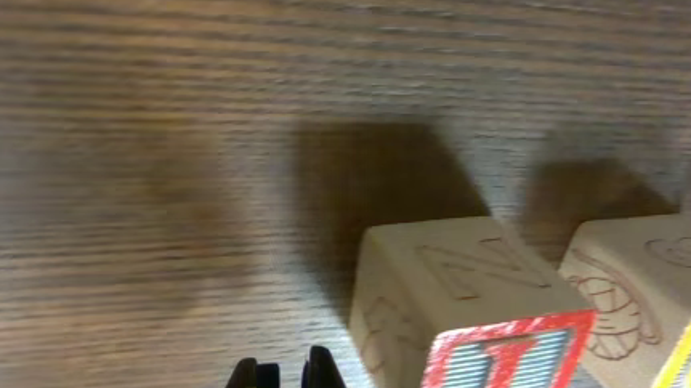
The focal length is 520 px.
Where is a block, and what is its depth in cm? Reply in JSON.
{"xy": [470, 318], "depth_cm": 8.1}
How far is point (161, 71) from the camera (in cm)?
8.2
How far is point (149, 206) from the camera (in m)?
0.09
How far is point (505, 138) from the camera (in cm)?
10.2
